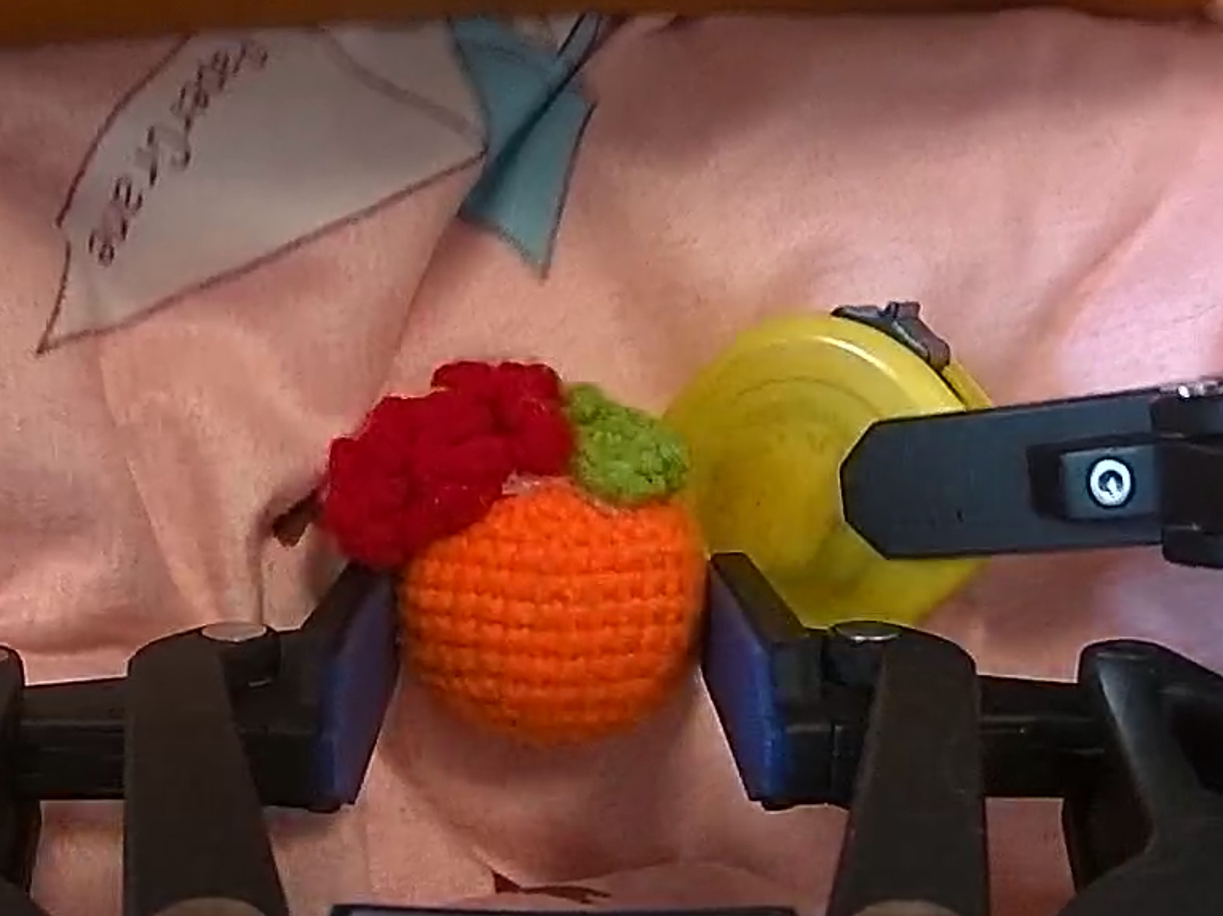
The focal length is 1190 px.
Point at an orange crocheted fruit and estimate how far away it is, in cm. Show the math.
Pixel: (553, 618)
Opposite edges: (398, 588), (694, 635)
Span in pixels = √((694 - 398)² + (635 - 588)²) = 300 px
Real span ≈ 3.5 cm
Depth = focal length × real span / span in pixels = 1190 × 3.5 / 300 = 13.9 cm
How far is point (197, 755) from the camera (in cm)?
8.1
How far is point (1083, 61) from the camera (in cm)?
23.7
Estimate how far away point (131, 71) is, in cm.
16.8
